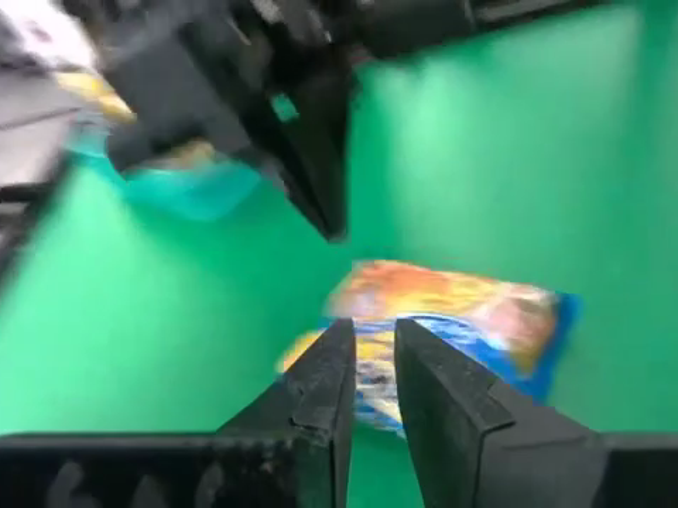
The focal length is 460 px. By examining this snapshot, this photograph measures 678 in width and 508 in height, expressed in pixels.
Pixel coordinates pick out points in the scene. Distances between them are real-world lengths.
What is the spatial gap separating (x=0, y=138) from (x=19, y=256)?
3219 millimetres

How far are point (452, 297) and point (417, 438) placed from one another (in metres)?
0.183

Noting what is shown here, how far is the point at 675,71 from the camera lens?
39.6 centimetres

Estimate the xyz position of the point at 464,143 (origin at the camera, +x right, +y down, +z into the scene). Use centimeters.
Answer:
(11.0, -9.8, 40.5)

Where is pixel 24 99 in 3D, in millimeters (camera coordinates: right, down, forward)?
(-2332, -1147, 3339)

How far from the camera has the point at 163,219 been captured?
44.2 cm

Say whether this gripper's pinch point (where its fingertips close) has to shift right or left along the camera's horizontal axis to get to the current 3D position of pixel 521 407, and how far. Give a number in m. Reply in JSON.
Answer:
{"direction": "right", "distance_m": 0.017}

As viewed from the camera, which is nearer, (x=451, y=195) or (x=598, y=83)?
(x=451, y=195)

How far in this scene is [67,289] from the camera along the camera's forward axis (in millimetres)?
407

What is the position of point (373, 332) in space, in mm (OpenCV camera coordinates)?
(20, 45, 262)

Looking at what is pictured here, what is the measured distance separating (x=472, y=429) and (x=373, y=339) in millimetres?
199

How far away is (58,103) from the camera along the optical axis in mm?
3125

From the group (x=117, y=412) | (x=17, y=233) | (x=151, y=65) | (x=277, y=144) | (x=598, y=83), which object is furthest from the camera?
(x=17, y=233)

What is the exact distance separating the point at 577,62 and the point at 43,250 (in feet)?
1.843

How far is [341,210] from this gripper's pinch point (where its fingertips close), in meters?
0.137

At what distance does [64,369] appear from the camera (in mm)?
346

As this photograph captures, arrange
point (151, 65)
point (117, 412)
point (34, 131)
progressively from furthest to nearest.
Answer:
point (34, 131)
point (117, 412)
point (151, 65)

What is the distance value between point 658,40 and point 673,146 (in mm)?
161

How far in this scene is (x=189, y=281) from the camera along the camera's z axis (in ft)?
1.234

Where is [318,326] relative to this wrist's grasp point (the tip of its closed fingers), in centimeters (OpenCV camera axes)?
(-2.3, 3.0, 20.3)

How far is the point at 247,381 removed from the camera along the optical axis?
0.298 m

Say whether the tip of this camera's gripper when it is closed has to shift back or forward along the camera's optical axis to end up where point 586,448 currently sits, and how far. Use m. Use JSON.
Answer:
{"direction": "back", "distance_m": 0.071}

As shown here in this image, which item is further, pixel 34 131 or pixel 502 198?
pixel 34 131

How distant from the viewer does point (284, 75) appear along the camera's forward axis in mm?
209

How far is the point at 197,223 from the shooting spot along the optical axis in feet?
1.392

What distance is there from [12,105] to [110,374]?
3.913 m

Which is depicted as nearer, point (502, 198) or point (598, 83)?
point (502, 198)
